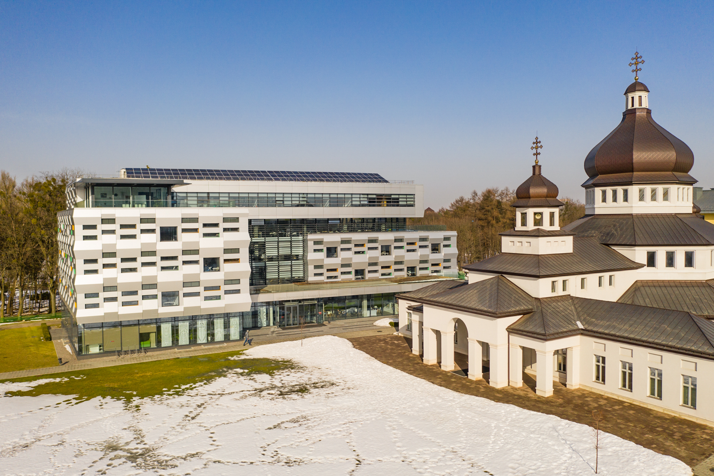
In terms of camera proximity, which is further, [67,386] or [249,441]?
[67,386]

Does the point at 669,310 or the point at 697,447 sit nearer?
the point at 697,447

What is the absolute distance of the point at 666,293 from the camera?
1442 inches

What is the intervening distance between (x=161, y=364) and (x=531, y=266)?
92.8 ft

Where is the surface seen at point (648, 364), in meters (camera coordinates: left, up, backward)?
(-16.12, -7.03, -28.25)

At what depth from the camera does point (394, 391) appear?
3206cm

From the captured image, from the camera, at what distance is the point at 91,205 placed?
41.9 metres

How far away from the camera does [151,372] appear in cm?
3681

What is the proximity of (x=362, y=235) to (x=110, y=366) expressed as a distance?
28.6 meters

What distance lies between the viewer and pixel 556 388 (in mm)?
31750

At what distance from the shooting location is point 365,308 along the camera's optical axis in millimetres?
55344

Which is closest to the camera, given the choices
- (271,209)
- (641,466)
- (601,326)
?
(641,466)

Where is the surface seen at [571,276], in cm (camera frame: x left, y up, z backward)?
(-1492, -265, -3544)

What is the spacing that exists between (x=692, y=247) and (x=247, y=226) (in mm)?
35461

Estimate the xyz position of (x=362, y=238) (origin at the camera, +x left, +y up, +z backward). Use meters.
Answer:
(-0.65, -0.02, -57.25)

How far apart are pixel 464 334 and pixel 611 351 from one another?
42.7 ft

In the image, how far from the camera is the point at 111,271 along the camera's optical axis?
41469 mm

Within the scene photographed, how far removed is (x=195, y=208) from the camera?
1737 inches

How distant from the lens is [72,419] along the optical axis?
1108 inches

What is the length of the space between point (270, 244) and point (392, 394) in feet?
97.8

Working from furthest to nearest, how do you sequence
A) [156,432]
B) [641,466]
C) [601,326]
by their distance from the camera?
[601,326], [156,432], [641,466]

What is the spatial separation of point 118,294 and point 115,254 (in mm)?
3296

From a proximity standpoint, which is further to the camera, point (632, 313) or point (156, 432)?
point (632, 313)
